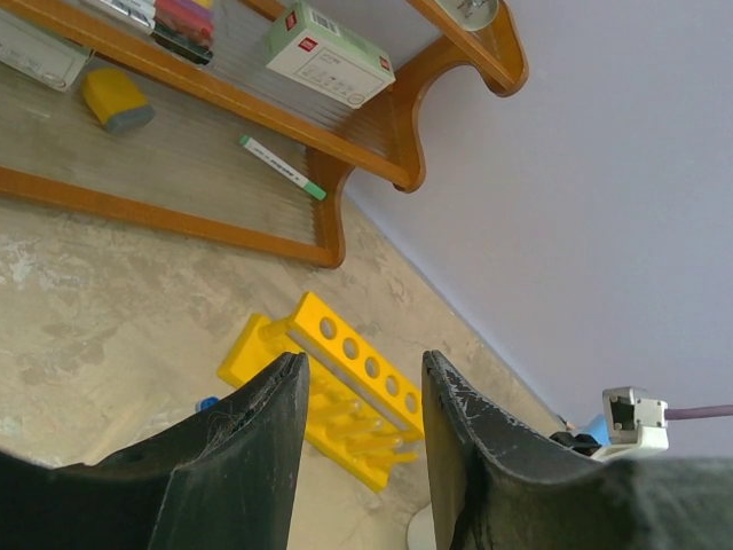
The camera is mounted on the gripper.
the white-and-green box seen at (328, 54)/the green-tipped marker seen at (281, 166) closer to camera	The white-and-green box
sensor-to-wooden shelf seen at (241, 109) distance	38.7 centimeters
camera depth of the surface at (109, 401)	39.3 centimeters
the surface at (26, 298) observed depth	37.7 centimeters
